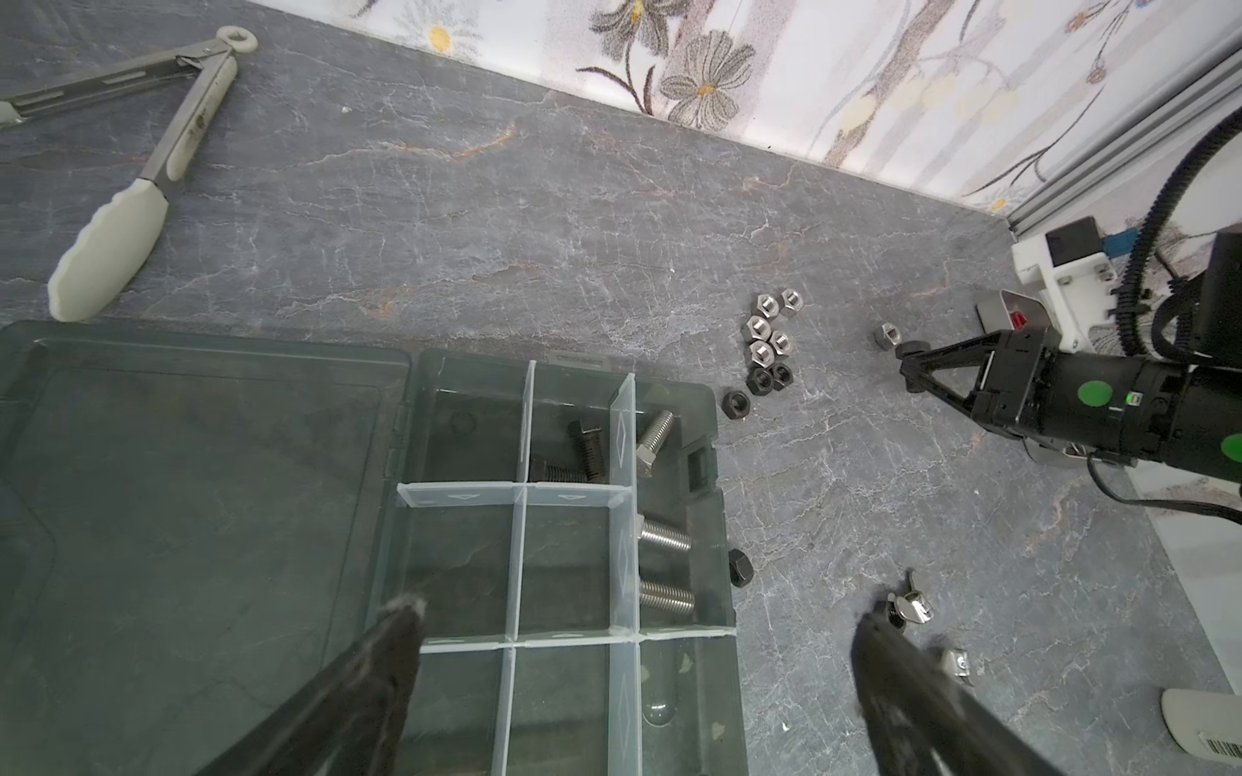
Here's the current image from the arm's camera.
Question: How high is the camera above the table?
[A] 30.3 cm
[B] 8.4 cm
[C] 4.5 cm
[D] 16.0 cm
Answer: [A] 30.3 cm

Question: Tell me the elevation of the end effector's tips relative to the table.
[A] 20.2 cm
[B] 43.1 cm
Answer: [A] 20.2 cm

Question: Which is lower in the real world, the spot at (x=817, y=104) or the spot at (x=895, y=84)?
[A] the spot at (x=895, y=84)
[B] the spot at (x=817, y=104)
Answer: [B] the spot at (x=817, y=104)

